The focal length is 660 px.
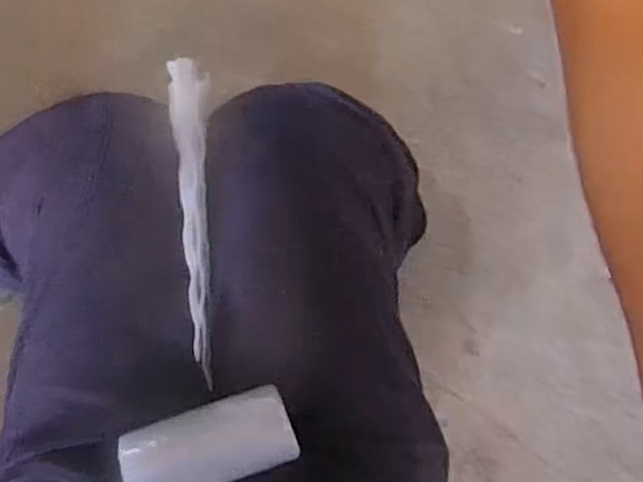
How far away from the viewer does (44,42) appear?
31.07 inches

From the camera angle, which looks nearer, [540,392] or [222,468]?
[222,468]

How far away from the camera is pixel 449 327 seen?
0.832 metres

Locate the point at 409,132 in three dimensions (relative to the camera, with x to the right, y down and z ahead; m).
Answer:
(0.106, -0.143, 0.883)

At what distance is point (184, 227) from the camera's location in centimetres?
37.4

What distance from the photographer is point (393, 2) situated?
0.841m

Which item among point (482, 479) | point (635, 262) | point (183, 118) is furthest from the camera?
point (482, 479)

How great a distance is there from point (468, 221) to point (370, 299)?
1.627ft

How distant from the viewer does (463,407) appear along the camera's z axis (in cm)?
84.0

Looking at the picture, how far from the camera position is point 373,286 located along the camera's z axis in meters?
0.410

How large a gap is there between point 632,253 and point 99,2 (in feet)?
2.315

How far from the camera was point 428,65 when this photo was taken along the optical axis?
859mm

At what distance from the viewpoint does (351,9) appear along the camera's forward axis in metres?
0.845

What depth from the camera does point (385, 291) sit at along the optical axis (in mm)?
433

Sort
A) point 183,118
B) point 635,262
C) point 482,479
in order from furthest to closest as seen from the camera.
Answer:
point 482,479 → point 183,118 → point 635,262

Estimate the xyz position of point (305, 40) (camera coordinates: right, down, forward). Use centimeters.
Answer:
(-2.4, -25.7, 84.1)

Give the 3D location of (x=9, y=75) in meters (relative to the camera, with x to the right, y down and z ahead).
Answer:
(-0.404, -0.217, 0.789)

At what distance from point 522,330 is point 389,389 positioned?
492mm

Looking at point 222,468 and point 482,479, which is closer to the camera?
point 222,468

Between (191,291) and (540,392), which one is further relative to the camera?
(540,392)

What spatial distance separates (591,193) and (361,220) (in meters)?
0.130

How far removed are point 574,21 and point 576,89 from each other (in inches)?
1.12

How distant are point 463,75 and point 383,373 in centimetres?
53.2
